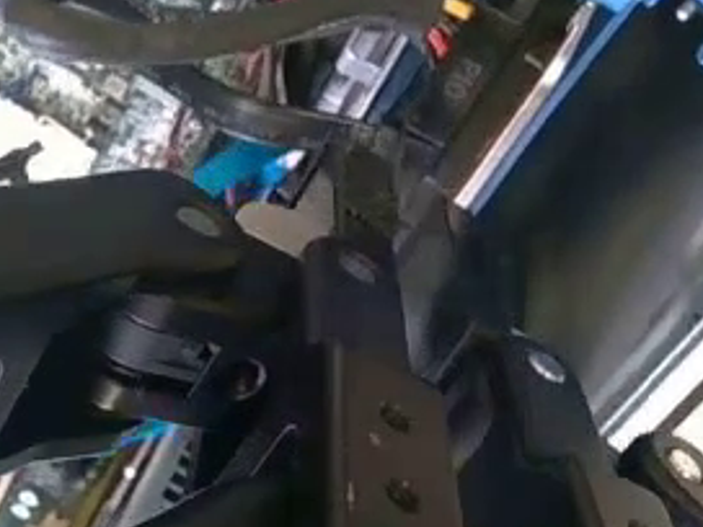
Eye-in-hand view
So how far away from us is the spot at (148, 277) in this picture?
10.6 cm.
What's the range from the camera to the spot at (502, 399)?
11.8 cm.
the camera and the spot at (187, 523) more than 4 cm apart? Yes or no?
Yes.
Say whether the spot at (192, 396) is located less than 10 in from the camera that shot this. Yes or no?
Yes.
